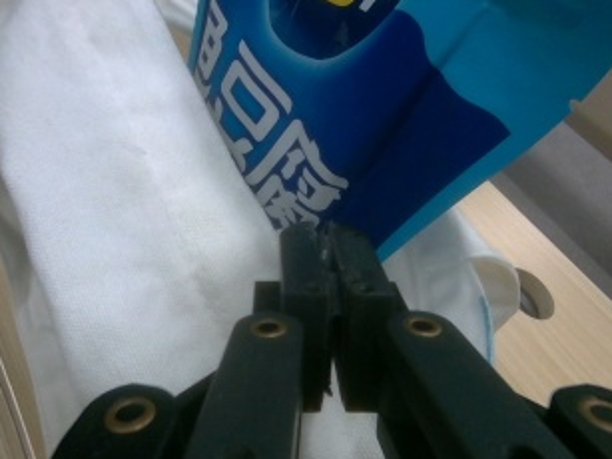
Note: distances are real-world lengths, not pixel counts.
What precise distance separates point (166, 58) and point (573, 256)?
1535 millimetres

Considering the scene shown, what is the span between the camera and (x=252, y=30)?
0.528 feet

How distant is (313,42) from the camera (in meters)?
0.144

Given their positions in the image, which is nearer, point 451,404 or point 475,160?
point 451,404

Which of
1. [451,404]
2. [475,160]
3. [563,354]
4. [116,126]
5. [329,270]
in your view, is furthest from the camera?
[563,354]

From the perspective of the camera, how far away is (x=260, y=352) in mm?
64

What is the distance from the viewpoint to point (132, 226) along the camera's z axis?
4.88 inches

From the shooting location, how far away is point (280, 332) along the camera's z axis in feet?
0.227

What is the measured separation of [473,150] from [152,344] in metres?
0.095

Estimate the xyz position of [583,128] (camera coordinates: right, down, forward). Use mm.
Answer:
(751, -275, 1220)

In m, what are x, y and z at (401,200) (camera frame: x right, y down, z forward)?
(0.027, -0.008, 0.127)

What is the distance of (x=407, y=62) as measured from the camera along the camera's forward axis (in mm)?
121

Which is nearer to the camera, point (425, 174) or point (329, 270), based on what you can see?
point (329, 270)

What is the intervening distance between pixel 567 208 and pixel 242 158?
1.672 metres

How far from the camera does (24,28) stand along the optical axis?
159mm

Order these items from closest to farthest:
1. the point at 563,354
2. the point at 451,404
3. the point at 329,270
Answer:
the point at 451,404 < the point at 329,270 < the point at 563,354

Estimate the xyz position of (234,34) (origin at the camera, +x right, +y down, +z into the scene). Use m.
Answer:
(-0.028, -0.077, 0.168)

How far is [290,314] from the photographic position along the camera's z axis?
7.9 centimetres

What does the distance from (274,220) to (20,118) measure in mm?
98

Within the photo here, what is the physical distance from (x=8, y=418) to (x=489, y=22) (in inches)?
9.85

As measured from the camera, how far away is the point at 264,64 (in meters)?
0.161

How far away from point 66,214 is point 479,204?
395 mm

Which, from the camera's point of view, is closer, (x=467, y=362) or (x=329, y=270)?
(x=467, y=362)
